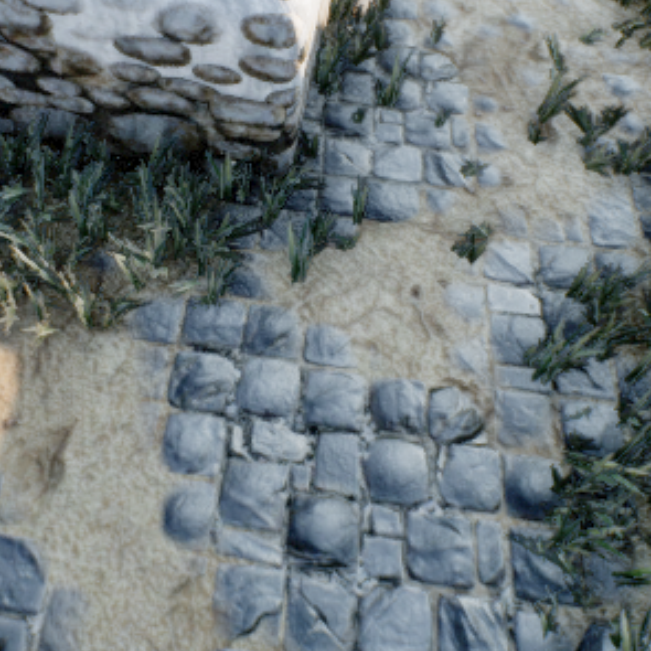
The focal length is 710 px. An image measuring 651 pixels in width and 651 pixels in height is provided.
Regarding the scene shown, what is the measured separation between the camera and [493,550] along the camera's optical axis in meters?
2.61

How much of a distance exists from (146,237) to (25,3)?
1.03 metres

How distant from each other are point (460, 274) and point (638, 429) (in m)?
0.89

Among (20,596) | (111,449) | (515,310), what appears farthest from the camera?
(515,310)

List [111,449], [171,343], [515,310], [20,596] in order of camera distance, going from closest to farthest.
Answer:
1. [20,596]
2. [111,449]
3. [171,343]
4. [515,310]

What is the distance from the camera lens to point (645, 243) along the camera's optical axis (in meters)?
3.37

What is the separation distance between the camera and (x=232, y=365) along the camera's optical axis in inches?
110

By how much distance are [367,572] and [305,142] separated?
6.15 ft

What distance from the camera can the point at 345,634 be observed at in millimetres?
2417

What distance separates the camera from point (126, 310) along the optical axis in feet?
9.34

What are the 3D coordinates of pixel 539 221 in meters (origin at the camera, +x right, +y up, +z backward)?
(0.98, 0.50, -3.35)

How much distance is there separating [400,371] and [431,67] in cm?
186

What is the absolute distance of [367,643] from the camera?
7.92 feet

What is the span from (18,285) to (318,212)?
1.24 m

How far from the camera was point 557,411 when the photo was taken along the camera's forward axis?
9.51 ft

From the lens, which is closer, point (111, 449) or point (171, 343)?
point (111, 449)

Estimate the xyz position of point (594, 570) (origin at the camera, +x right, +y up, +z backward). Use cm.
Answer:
(90, -81, -263)

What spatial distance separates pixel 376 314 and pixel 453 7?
2.20 metres

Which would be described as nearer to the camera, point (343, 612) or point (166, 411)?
point (343, 612)

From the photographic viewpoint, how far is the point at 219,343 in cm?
284

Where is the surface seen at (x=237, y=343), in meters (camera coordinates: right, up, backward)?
(-0.36, -0.06, -2.85)

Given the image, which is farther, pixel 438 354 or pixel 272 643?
pixel 438 354

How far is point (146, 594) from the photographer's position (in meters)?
2.38
